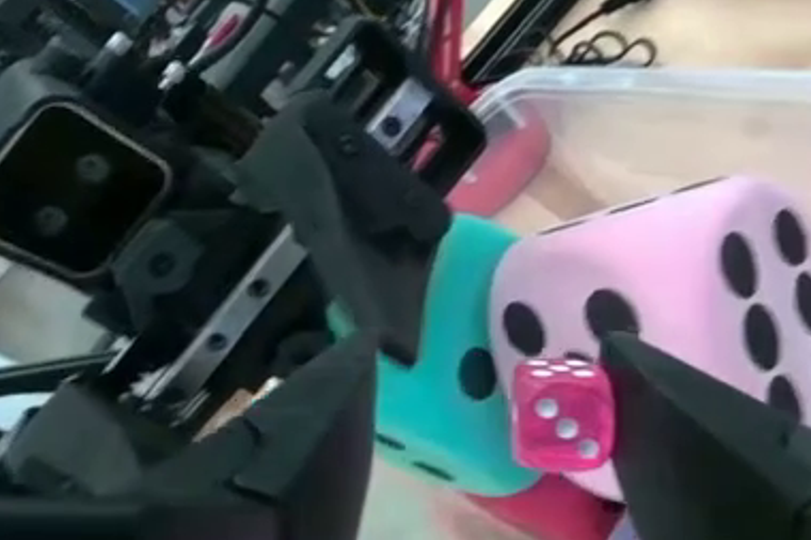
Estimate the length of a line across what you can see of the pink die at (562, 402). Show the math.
Actual size ~ 1.6 cm
Edges: (562, 359), (562, 470)
Size in the image = 470 - 359 = 111 px
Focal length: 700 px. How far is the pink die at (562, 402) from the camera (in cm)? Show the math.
Depth = focal length * actual size / size in the image = 700 * 1.6 / 111 = 10.1 cm
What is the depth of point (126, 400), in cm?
19.7
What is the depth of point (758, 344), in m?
0.174
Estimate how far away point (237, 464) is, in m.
0.064
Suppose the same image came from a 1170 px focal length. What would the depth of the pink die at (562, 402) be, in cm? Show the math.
Depth = focal length * actual size / size in the image = 1170 * 1.6 / 111 = 16.9 cm
